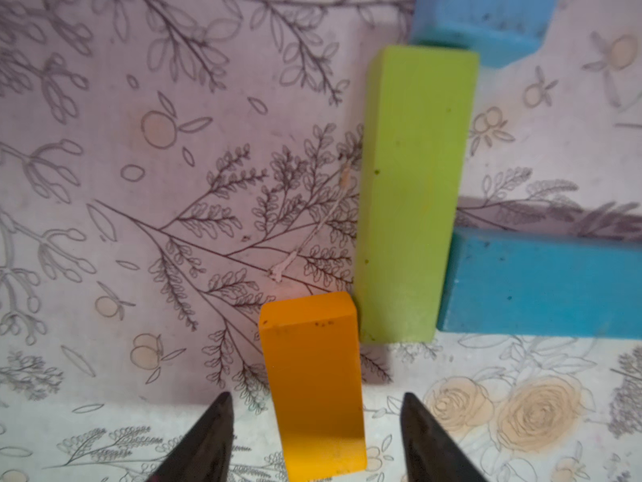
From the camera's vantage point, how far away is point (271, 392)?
7.7 cm

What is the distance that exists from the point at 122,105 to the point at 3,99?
0.027 metres

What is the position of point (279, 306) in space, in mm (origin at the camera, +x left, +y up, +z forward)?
(13, -19, 83)

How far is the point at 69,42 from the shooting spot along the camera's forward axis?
6.5 centimetres

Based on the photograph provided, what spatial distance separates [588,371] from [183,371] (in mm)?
158

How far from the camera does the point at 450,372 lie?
0.102 meters

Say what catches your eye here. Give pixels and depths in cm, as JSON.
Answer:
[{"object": "worktop", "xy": [69, 217], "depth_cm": 7.5}, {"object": "blue block", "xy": [568, 288], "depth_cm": 8.2}, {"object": "green block", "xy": [412, 191], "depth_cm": 7.2}, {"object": "orange block", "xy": [315, 388], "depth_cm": 7.7}]

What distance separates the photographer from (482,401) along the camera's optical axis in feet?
0.354

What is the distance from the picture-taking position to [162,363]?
0.089 meters

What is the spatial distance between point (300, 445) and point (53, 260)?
9.0cm

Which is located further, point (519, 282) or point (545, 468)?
point (545, 468)

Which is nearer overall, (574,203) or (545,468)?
(574,203)

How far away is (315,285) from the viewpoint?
0.088m

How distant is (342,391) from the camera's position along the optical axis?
0.259 feet

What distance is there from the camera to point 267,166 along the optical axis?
77mm

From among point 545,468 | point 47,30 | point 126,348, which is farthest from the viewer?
point 545,468

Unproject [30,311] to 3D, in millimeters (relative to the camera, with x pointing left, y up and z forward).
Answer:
(88, -20, 80)

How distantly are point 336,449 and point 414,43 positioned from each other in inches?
4.40
